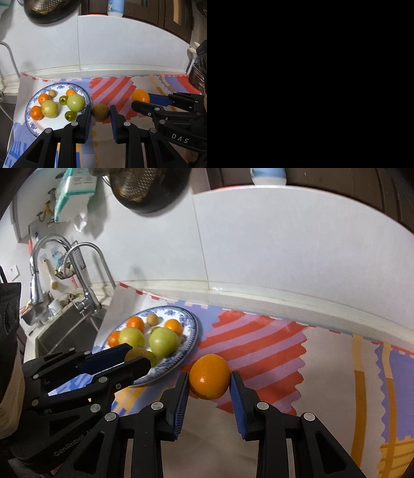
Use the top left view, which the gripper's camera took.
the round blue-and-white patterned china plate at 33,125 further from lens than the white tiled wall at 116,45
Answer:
no
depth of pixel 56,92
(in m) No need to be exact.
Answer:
0.27 meters
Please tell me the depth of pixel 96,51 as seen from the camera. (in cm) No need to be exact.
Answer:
30 centimeters
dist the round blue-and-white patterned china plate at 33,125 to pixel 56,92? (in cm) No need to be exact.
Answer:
14 centimeters
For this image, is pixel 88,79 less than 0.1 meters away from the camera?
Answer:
no
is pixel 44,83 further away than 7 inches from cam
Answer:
yes
